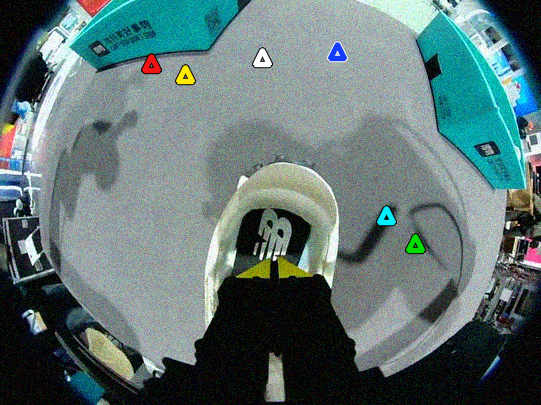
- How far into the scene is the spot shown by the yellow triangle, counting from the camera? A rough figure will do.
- approx. 194 mm
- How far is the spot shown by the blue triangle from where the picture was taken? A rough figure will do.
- approx. 199 mm
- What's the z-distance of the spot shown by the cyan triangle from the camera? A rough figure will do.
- approx. 194 mm
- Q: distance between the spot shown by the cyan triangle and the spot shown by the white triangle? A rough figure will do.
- approx. 269 mm
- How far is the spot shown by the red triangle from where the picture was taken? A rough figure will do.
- approx. 193 mm
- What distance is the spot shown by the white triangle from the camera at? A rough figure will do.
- approx. 196 mm
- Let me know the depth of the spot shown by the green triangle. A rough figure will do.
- approx. 194 mm
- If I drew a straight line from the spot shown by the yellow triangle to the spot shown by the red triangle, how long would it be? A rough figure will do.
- approx. 101 mm
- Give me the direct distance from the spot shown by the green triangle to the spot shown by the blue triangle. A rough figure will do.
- approx. 311 mm
